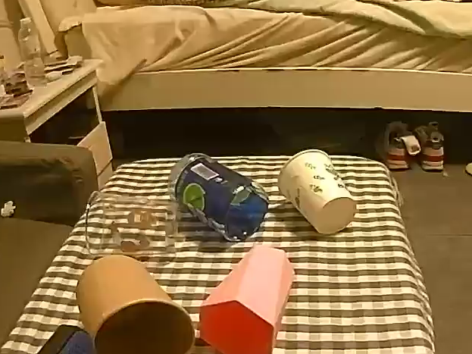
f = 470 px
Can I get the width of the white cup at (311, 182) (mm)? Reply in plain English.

Around 58mm, I'd say.

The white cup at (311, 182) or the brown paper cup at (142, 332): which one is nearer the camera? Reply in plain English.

It looks like the brown paper cup is nearer.

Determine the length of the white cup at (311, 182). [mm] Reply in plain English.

Probably 99mm.

